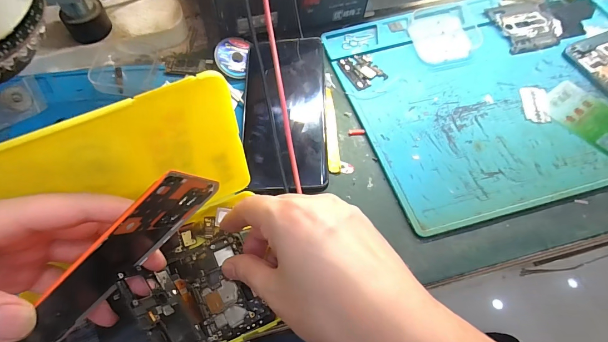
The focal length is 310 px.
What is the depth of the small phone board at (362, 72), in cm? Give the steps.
Edges: (337, 61), (387, 77)
Real span ≈ 5.5 cm
Apparent span = √((387 - 337)² + (77 - 61)²) = 52 px
Distance = focal length · real span / apparent span = 310 · 5.5 / 52 = 32.8 cm
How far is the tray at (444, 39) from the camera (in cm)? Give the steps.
Edges: (408, 35), (481, 35)
Real span ≈ 8.0 cm
Apparent span = 481 - 408 = 73 px
Distance = focal length · real span / apparent span = 310 · 8.0 / 73 = 34.0 cm
